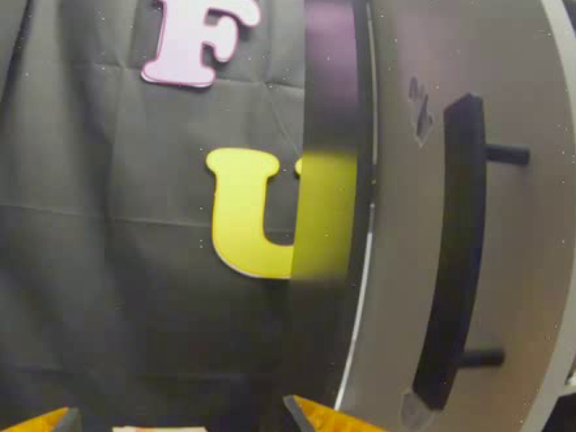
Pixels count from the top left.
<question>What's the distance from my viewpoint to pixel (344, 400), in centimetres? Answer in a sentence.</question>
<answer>Its depth is about 39.9 cm.</answer>
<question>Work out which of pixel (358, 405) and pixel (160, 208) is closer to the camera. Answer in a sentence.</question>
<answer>Pixel (358, 405) is closer to the camera.</answer>
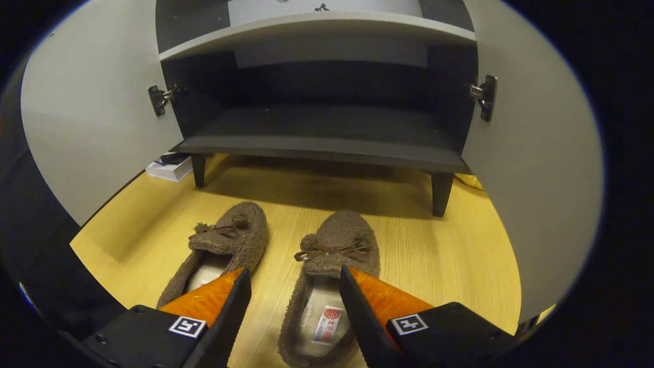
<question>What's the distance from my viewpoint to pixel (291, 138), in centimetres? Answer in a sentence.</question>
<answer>Its depth is about 28.6 cm.</answer>
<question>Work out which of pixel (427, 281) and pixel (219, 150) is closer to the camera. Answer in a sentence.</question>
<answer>Pixel (427, 281) is closer to the camera.</answer>
